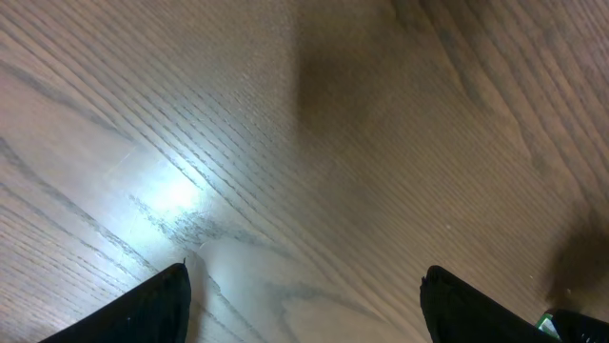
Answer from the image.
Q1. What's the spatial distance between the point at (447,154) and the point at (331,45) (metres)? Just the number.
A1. 0.122

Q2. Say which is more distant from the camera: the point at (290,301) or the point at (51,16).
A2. point at (290,301)

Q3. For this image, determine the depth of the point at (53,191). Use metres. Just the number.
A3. 0.215

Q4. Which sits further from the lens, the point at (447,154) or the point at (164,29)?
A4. point at (447,154)

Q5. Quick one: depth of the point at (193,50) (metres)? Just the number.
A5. 0.203

